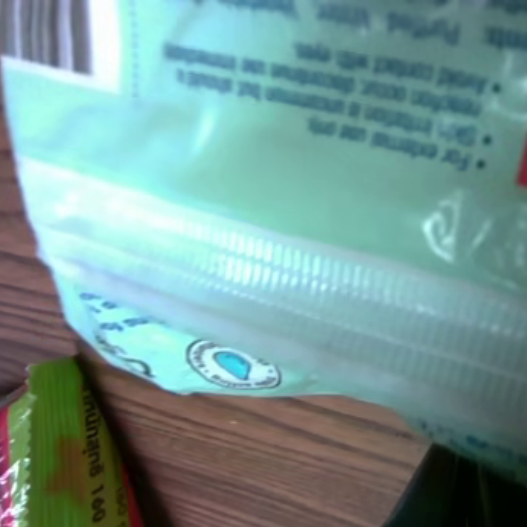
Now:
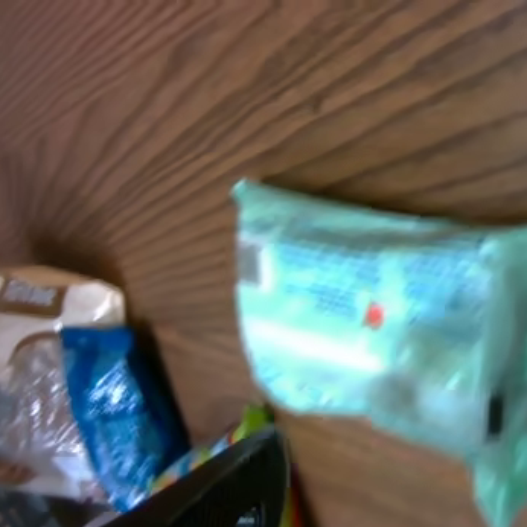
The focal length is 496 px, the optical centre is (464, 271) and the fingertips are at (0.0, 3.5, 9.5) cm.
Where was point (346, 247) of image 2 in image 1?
out of view
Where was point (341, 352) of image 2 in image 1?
[403, 277]
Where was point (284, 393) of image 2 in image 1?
[147, 357]
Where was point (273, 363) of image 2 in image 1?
[123, 298]
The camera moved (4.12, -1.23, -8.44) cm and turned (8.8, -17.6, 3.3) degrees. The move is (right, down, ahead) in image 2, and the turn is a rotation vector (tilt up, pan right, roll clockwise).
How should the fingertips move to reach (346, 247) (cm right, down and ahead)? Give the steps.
Match in image 1: out of view, so can't triangulate
Depth ≈ 12.5 cm
Right of the camera = (x - centre x) × depth / focal length = (346 - 464) × 12.5 / 496 = -3.0 cm
Down from the camera = (y - centre y) × depth / focal length = (247 - 271) × 12.5 / 496 = -0.6 cm
Offset = (right, down, depth) - fingertips = (-3.0, -0.6, 12.5) - (0.0, 3.5, 9.5) = (-3.0, -4.1, 3.0) cm
Would the fingertips close on that exact spot? no
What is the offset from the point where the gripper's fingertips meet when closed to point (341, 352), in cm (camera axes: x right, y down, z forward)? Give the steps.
Match in image 1: (403, 277)
Lens distortion: small
Corrected for the turn = (403, 277) rotated by (-8.8, 17.6, -3.3) degrees = (560, 354)
Disparity in x = 560 - 341 = 219 px
Pixels from centre = 560 - 464 = 96 px
Depth = (focal length × move right - pixels from centre × move ahead) / disparity = (496 × 4.12 - 96 × (-8.44)) / 219 = (2043.52 - (-810.24)) / 219 = 2853.76 / 219 = 13.0 cm
Right of the camera = (x - centre x) × depth / focal length = (341 - 464) × 13.0 / 496 = -3.2 cm
Down from the camera = (y - centre y) × depth / focal length = (352 - 271) × 13.0 / 496 = 2.1 cm
Offset = (right, down, depth) - fingertips = (-3.2, 2.1, 13.0) - (0.0, 3.5, 9.5) = (-3.2, -1.4, 3.5) cm
Would the fingertips close on that exact spot? no
